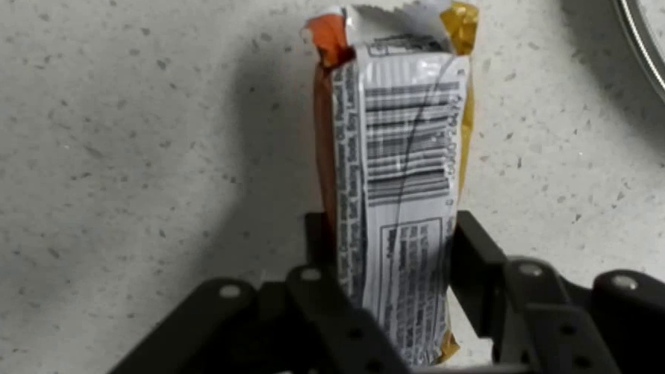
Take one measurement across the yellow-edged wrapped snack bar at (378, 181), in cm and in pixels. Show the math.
Physical span ≈ 3.7 cm
Opposite edges: (320, 186), (460, 175)
Span in the image = √((460 - 320)² + (186 - 175)²) = 140 px
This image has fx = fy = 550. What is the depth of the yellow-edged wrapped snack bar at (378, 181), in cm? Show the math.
Depth = focal length · physical span / span in the image = 550 · 3.7 / 140 = 14.5 cm
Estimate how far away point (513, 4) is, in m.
0.180
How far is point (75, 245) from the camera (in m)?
0.210
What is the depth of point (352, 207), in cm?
14.3
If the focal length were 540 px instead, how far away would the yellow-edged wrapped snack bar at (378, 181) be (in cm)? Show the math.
Depth = focal length · physical span / span in the image = 540 · 3.7 / 140 = 14.3 cm
